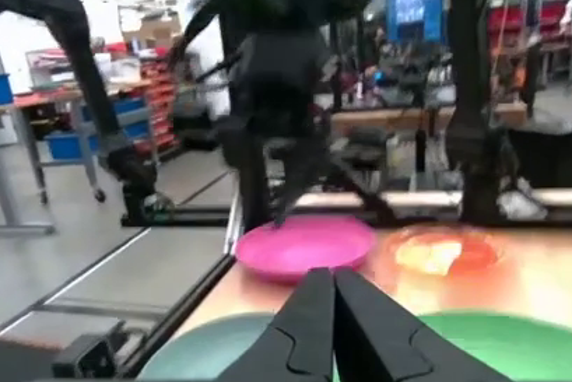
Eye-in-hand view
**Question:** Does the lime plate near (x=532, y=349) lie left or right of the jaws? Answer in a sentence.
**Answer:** In the photo, the lime plate near (x=532, y=349) is found to the right of the gripper.

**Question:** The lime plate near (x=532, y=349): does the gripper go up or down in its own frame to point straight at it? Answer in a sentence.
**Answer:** In the gripper's frame, the vertical direction toward the lime plate near (x=532, y=349) is down.

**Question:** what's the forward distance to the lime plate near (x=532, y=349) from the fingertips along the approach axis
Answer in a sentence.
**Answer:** Ignoring sideways offset, the lime plate near (x=532, y=349) is ahead of the fingertips along the gripper's pointing direction by 207 mm.

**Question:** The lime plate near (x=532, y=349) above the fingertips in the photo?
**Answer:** No.

